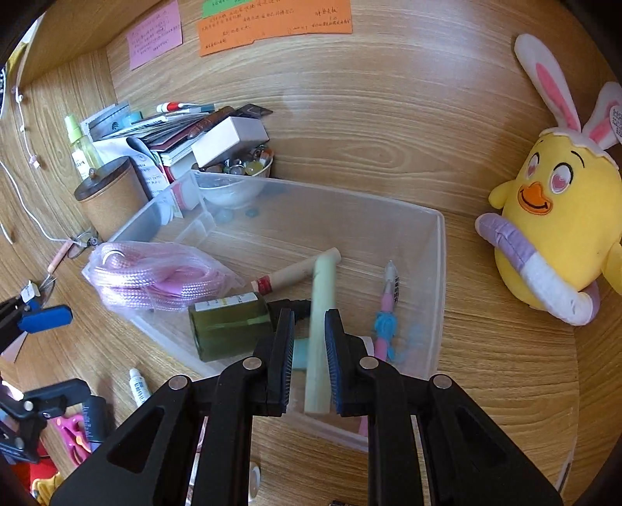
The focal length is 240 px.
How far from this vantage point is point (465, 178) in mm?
237

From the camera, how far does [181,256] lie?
0.166 m

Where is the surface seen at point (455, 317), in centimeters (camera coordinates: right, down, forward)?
(13.1, 5.2, 17.6)

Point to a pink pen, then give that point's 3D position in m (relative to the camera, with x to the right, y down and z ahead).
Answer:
[388,304], at (0.065, 0.036, 0.180)

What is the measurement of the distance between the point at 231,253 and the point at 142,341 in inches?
5.23

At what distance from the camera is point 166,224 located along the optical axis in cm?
22.0

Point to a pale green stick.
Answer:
[320,331]

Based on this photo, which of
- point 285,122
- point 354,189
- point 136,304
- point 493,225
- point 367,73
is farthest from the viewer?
point 354,189

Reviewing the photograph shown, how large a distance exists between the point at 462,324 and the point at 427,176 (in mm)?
181

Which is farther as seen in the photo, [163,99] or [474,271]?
[163,99]

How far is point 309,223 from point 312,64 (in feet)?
0.618

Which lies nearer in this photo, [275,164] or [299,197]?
[299,197]

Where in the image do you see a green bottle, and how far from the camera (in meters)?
(229, 327), 0.142 meters

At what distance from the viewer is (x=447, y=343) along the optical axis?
16.2cm

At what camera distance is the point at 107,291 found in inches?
4.48

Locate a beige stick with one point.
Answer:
(295, 273)

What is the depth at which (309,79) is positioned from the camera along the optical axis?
22.2cm

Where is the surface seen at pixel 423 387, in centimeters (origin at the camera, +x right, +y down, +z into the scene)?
(3.9, 4.3, 6.5)

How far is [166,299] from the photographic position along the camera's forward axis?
139mm

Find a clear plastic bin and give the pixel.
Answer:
(436, 249)

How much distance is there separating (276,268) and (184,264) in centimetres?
9.4

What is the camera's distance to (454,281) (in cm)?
20.3
